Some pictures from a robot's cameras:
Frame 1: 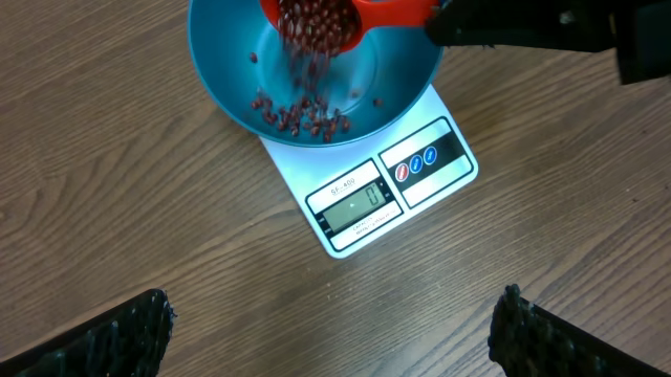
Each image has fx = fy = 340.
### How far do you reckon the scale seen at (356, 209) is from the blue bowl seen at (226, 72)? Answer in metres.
A string stretched from the scale seen at (356, 209) to the blue bowl seen at (226, 72) would measure 0.149 metres.

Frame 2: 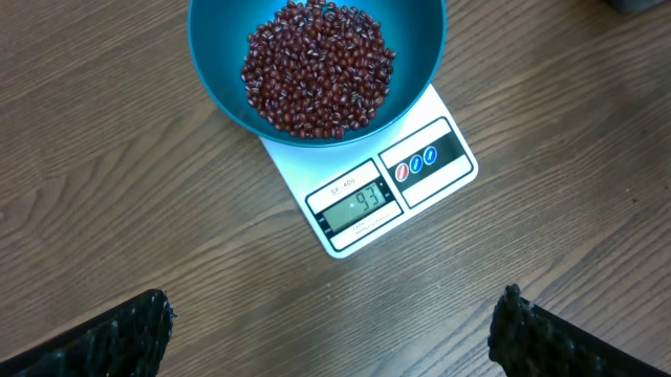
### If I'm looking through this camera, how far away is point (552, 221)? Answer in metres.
The photo places point (552, 221) at a depth of 0.308 metres.

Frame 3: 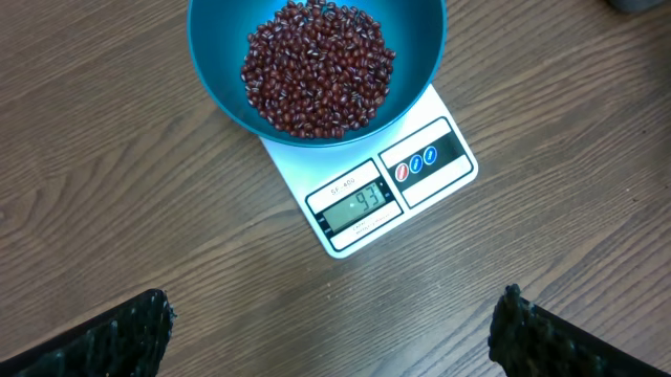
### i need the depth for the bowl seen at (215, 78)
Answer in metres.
The bowl seen at (215, 78) lies at roughly 0.233 metres from the camera.

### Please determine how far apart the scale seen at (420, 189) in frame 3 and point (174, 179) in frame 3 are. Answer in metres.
Measured point to point, the scale seen at (420, 189) in frame 3 and point (174, 179) in frame 3 are 0.223 metres apart.

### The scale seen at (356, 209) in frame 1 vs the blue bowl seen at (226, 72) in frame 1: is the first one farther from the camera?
yep

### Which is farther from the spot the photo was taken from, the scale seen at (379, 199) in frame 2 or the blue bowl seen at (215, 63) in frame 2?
Measured from the camera, the farther of the scale seen at (379, 199) in frame 2 and the blue bowl seen at (215, 63) in frame 2 is the scale.

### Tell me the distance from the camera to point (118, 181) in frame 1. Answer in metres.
The depth of point (118, 181) in frame 1 is 0.312 metres.

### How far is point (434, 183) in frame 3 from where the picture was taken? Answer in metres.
Point (434, 183) in frame 3 has a depth from the camera of 0.296 metres.

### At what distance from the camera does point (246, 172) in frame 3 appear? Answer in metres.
Relative to the camera, point (246, 172) in frame 3 sits at a depth of 0.313 metres.

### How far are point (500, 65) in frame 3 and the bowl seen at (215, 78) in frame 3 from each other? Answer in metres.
Measured in 3D, the distance from point (500, 65) in frame 3 to the bowl seen at (215, 78) in frame 3 is 0.258 metres.

